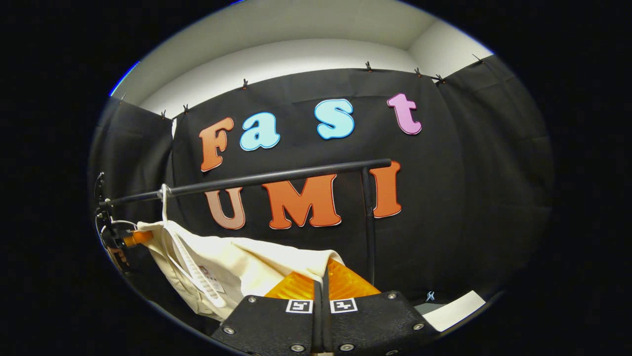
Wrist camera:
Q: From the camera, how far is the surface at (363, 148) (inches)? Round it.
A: That's 32 in.
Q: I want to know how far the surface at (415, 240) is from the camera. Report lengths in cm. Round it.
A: Its depth is about 79 cm.
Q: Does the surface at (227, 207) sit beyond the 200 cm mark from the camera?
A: no
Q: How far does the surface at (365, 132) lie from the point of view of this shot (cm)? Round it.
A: I'd say 81 cm.
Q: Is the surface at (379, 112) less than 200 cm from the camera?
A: yes
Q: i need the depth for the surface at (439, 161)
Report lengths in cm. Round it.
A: 77 cm from the camera.
